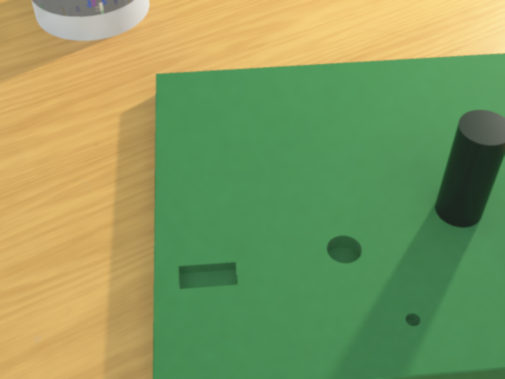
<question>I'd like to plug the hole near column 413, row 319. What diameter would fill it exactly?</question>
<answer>0.2 inches.</answer>
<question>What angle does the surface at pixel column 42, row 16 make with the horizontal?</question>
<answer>89°.</answer>
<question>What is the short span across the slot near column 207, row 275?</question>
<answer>0.4 inches.</answer>
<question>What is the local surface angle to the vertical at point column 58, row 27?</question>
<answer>0°.</answer>
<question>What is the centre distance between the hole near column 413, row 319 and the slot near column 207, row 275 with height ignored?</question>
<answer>2.9 inches.</answer>
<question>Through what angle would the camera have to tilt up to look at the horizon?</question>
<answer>47°.</answer>
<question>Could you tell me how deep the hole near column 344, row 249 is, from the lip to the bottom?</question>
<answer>0.3 inches.</answer>
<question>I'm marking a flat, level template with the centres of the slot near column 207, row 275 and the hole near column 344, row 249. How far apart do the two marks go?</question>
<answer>2.1 inches.</answer>
